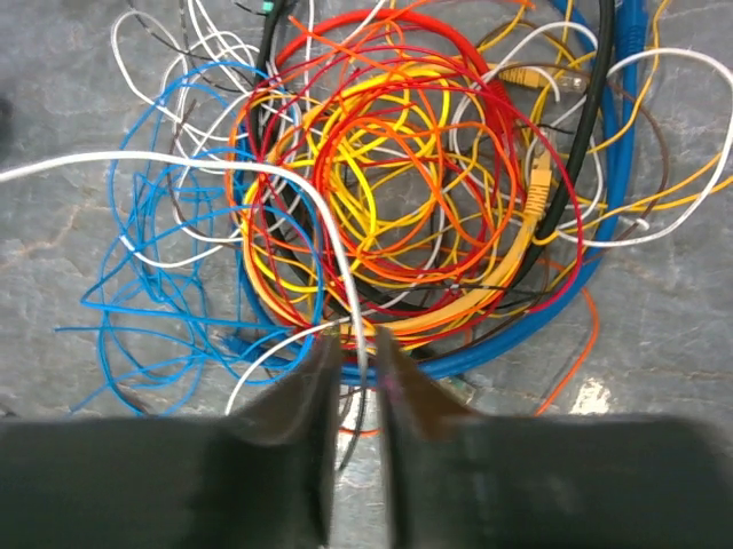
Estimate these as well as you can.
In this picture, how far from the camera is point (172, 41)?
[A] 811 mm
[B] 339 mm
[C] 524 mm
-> [B]
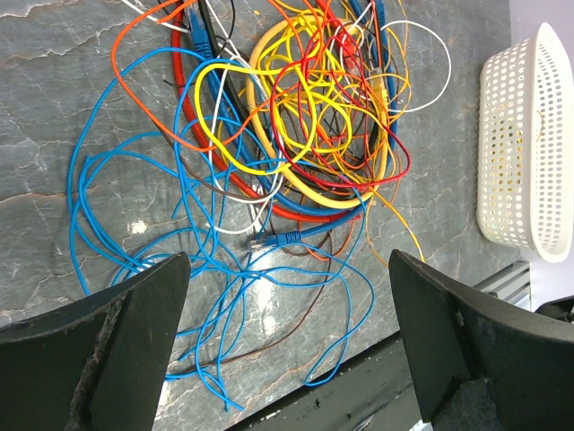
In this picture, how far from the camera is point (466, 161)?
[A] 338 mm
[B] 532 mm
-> [B]
